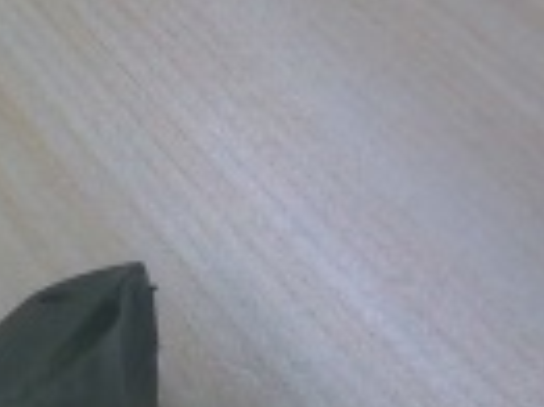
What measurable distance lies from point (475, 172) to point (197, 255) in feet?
0.125

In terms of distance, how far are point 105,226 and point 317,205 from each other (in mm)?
28

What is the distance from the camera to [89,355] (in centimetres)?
7.7

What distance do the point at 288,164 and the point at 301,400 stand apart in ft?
0.111

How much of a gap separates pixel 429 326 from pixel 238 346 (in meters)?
0.023

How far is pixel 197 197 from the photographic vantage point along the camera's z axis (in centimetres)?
12.4

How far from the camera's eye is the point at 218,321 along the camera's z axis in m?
0.113

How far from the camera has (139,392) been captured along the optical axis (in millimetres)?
90

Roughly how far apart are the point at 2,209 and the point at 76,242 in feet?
0.040

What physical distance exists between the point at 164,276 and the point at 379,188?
0.030 m

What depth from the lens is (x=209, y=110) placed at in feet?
0.431

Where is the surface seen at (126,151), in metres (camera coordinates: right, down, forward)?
(-0.019, -0.007, 0.130)

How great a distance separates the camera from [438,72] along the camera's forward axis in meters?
0.129

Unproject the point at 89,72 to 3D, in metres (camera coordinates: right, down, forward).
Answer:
(-0.025, -0.019, 0.138)

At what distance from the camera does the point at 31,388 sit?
0.070m

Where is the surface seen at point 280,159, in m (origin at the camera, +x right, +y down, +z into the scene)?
(0.002, -0.006, 0.125)

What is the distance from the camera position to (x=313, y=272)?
0.377 ft

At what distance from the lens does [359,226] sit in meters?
0.117
